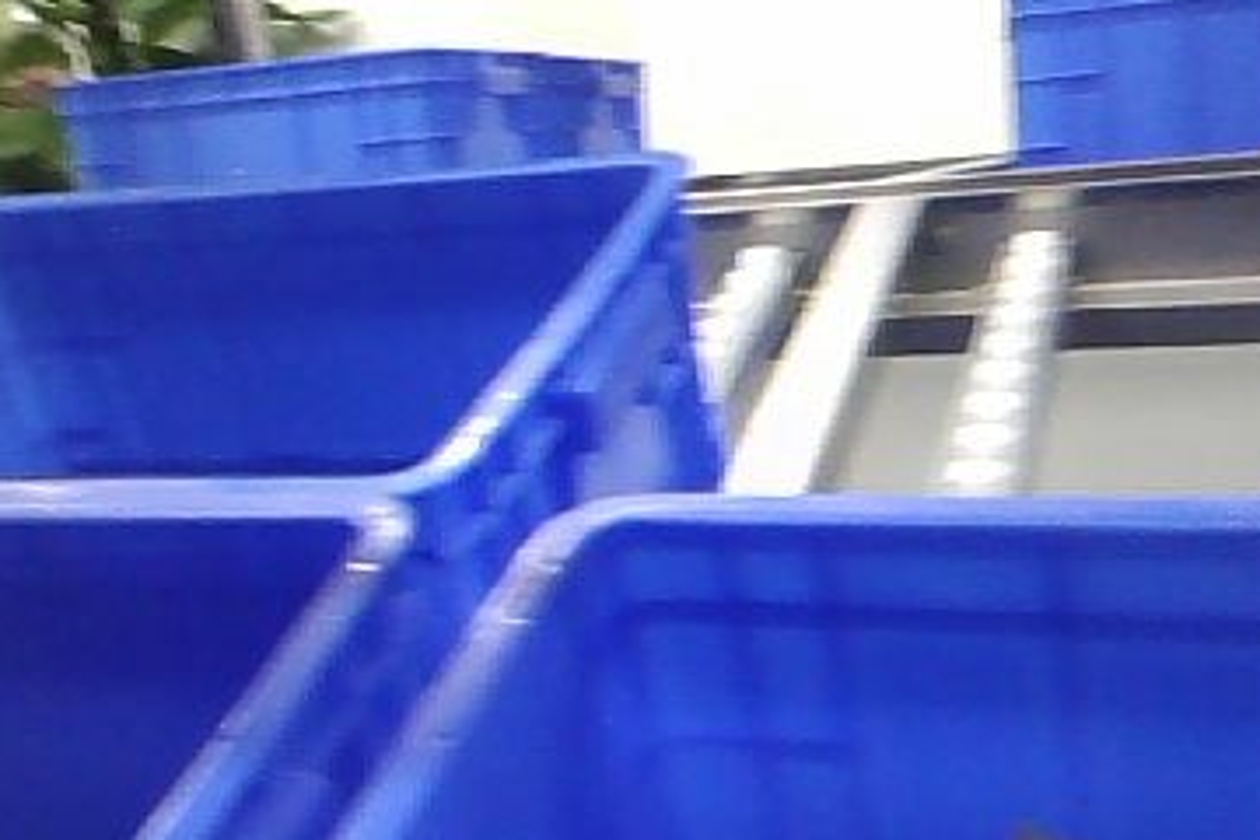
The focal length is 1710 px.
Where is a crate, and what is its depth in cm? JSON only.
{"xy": [348, 113], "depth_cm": 151.7}
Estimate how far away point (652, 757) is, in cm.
52.0
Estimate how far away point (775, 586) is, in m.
0.481
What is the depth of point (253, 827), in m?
0.429
